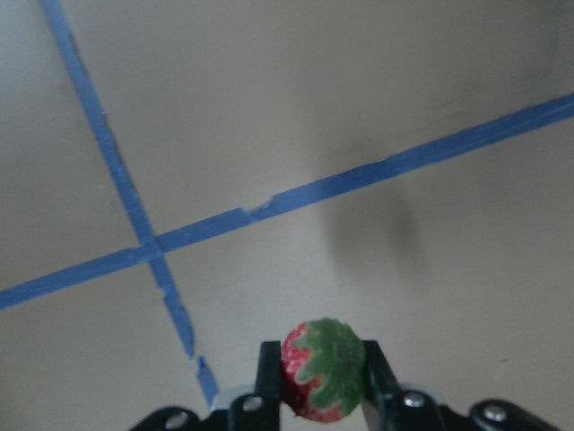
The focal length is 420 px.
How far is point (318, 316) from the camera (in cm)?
21.2
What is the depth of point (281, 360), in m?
0.138
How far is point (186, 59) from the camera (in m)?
0.198
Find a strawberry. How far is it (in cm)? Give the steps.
Position in the image: (321, 350)
Edge pixels: (282, 370), (362, 370)
Size in pixels = 362 − 282 = 80 px
Real size ≈ 2.6 cm
Depth = focal length × real size / size in pixels = 420 × 2.6 / 80 = 13.7 cm
